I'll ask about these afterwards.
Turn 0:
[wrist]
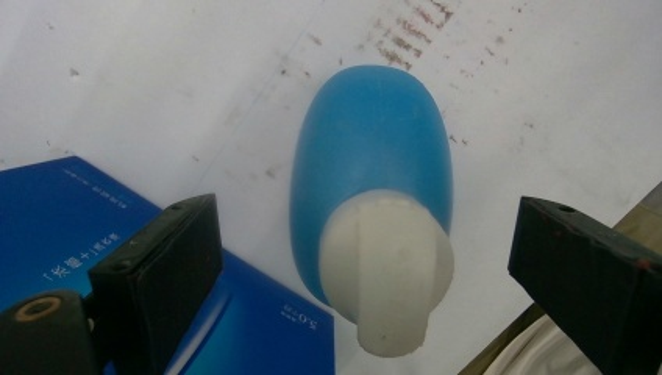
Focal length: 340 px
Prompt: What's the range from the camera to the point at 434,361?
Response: 33 cm.

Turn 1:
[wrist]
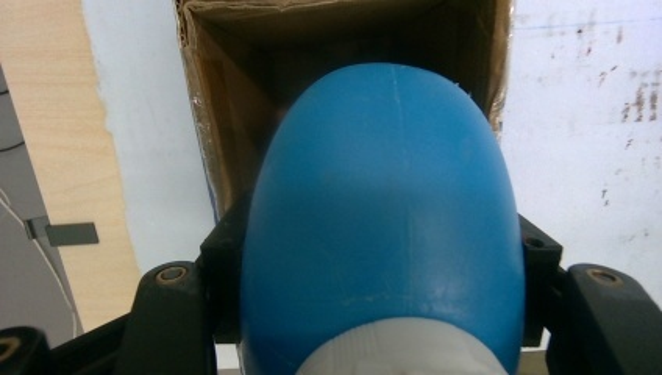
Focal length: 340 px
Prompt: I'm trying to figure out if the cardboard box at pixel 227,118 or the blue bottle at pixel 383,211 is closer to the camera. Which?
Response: The blue bottle.

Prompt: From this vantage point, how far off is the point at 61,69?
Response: 29 cm.

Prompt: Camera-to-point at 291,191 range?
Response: 7 cm.

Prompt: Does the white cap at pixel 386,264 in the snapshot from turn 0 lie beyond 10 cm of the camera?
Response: No.

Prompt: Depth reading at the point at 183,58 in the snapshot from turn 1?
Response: 11 cm.

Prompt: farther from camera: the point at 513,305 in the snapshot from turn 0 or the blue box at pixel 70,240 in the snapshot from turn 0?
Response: The point at 513,305 in the snapshot from turn 0.

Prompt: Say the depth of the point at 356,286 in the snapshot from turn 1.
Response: 6 cm.

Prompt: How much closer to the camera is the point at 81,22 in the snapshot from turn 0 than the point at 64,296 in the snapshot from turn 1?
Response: 91 cm.

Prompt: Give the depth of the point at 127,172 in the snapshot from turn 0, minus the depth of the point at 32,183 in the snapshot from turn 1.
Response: -78 cm.

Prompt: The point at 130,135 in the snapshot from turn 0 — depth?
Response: 26 cm.

